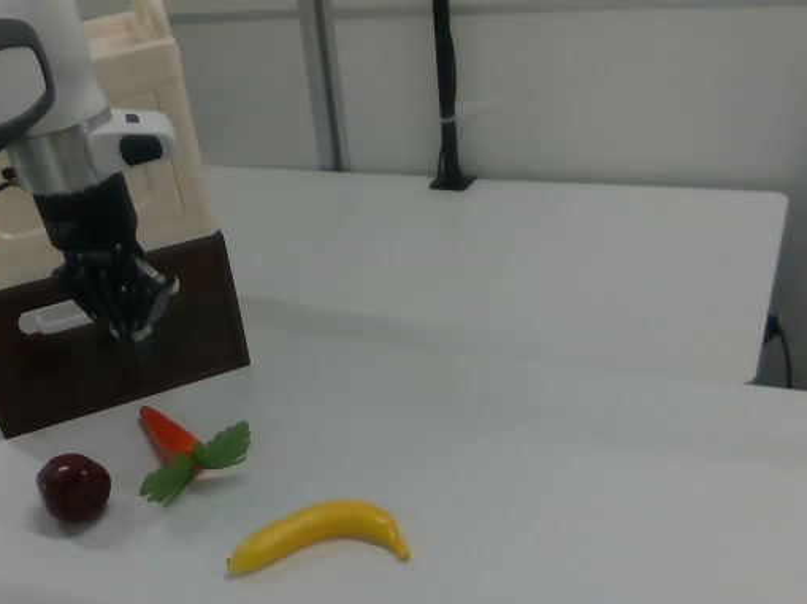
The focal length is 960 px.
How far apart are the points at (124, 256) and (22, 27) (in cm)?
19.6
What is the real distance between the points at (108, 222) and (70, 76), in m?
0.118
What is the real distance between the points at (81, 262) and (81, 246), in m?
0.051
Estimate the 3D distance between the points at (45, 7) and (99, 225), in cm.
16.9
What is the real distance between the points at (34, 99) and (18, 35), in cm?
4.3
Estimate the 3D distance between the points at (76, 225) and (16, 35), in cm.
15.8
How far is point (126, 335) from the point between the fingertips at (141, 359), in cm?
3.6
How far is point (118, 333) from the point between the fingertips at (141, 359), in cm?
3.6
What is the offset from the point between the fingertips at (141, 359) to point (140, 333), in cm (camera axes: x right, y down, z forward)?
0.5, -2.2, -3.0
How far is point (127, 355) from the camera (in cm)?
87.8
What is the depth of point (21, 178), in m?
0.759
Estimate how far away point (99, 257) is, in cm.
81.7
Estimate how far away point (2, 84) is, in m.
0.653
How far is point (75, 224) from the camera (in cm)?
77.2
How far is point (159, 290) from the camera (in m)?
0.805
